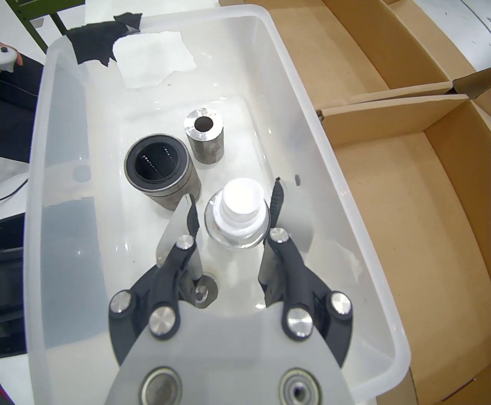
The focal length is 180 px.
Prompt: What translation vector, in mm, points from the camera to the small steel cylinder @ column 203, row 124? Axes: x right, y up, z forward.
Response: [-35, 71, 182]

